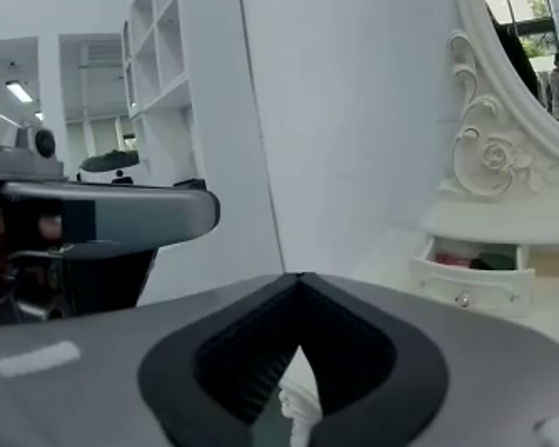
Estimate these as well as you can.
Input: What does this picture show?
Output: It shows a close-up robot's view of a white vanity with an ornate mirror frame and an open drawer, with dark gripper parts in the foreground.
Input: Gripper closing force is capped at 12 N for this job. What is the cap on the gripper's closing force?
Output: 12 N
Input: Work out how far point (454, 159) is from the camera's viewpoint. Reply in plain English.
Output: Maybe 409 millimeters.
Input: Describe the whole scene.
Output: A dark gripper fills the bottom of the view, and another grey and black piece of robot hardware reaches in from the left. On the right is a white vanity with a carved mirror frame and a small open drawer holding red and dark items. White panels and open shelving stand behind, with ceiling lights visible at the upper left.
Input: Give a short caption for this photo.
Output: Robot gripper near a white vanity
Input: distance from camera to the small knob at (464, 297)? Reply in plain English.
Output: Close to 302 millimeters.
